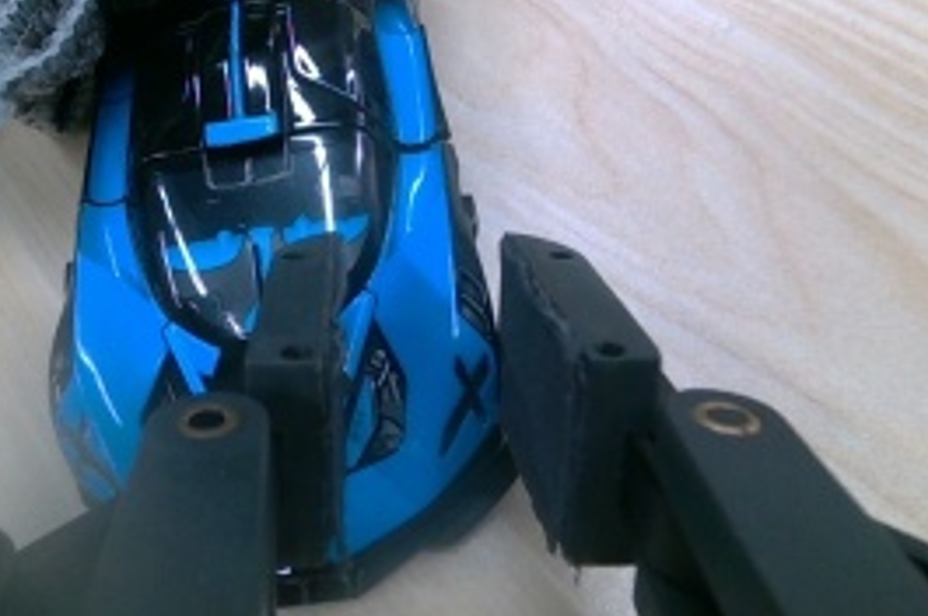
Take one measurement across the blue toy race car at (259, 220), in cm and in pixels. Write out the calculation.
Physical size: about 5.3 cm
Endpoints: (80, 242), (466, 196)
Size in pixels = sqrt((466 - 80)^2 + (242 - 196)^2) = 389 px
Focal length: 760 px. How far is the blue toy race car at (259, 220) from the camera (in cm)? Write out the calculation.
Distance from the camera = focal length * physical size / size in pixels = 760 * 5.3 / 389 = 10.4 cm
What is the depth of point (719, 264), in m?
0.130
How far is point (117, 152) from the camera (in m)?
0.116
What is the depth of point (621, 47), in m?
0.157
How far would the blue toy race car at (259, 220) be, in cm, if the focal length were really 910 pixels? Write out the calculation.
Distance from the camera = focal length * physical size / size in pixels = 910 * 5.3 / 389 = 12.4 cm
